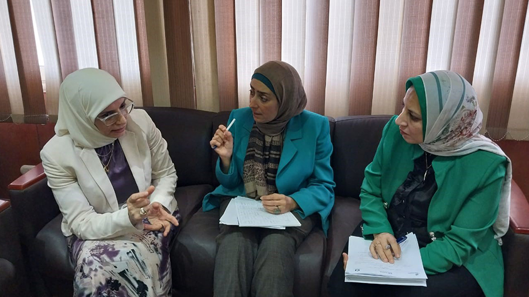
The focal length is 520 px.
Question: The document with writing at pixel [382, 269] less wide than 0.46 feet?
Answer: No

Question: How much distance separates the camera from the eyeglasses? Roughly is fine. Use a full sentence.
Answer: The range from the camera to the eyeglasses is 5 feet.

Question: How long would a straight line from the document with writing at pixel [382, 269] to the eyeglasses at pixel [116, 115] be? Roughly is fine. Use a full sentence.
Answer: A string stretched from the document with writing at pixel [382, 269] to the eyeglasses at pixel [116, 115] would measure 3 feet.

